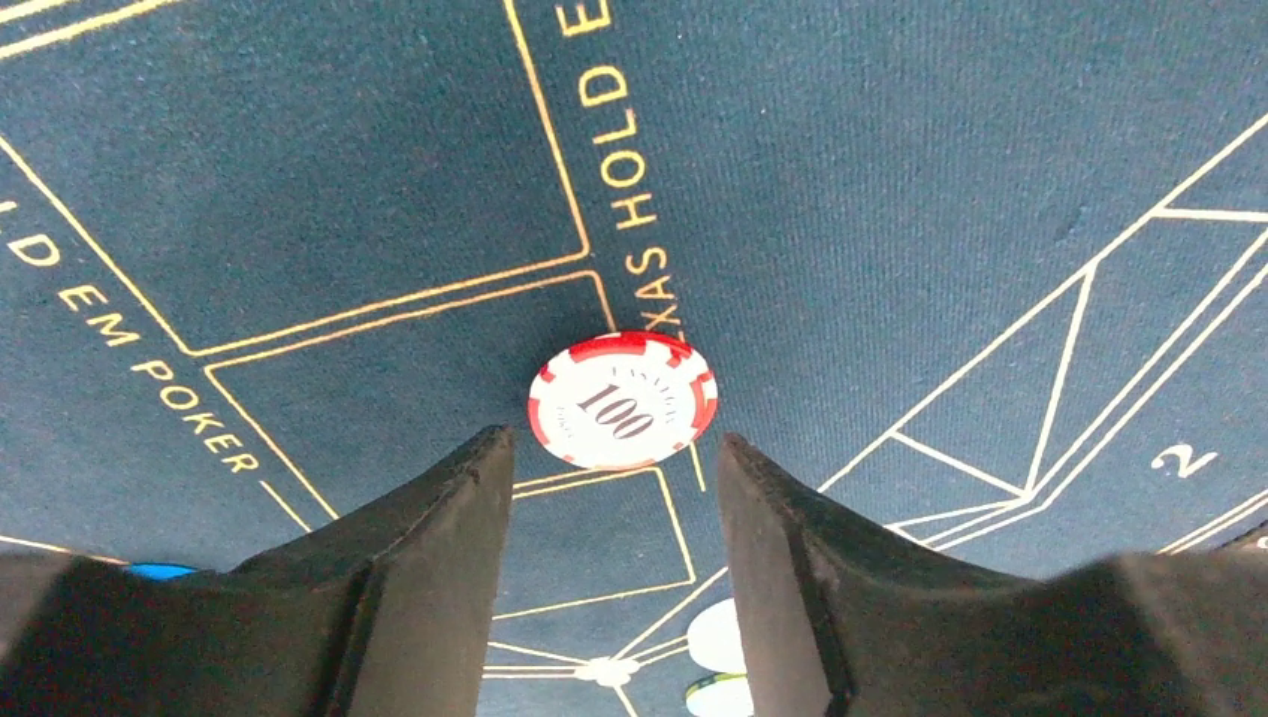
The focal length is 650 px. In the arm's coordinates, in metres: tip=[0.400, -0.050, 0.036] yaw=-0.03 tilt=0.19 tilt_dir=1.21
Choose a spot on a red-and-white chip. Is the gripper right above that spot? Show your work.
Red-and-white chip: pixel (622, 395)
Where the gripper would land: (611, 441)
Gap right in the image ≈ 0.003 m
Gap up in the image ≈ 0.013 m
Image right, in the arm's axes = (cos(yaw), sin(yaw)) = (cos(-0.03), sin(-0.03)) = (1.000, -0.030)
Image up, in the arm's axes = (-sin(yaw), cos(yaw)) = (0.030, 1.000)
Move = gap right * image right + gap up * image up = 0.003 * (1.000, -0.030) + 0.013 * (0.030, 1.000) = (0.003, 0.013) m
New position = tip + move = (0.400, -0.050) + (0.003, 0.013) = (0.403, -0.037) m
Distance to move = sqrt(0.003^2 + 0.013^2) = 0.013 m
Lined up (within 0.02 m)? 0.013 < 0.02, so yes
